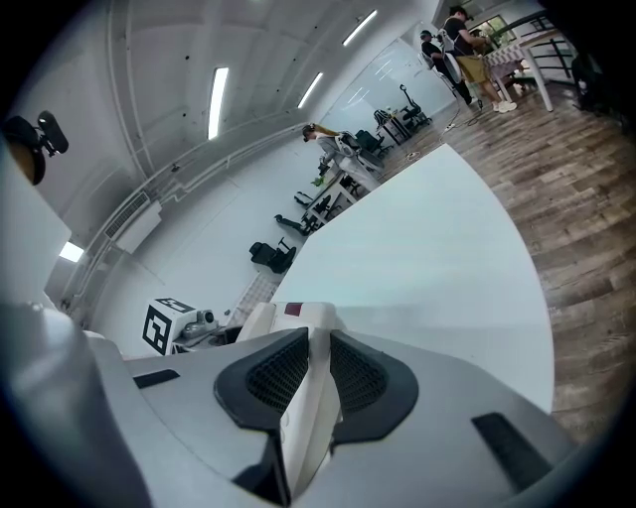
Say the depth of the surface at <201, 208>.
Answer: About 2.48 m
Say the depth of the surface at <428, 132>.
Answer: About 2.23 m
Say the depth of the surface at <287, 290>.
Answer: About 0.46 m
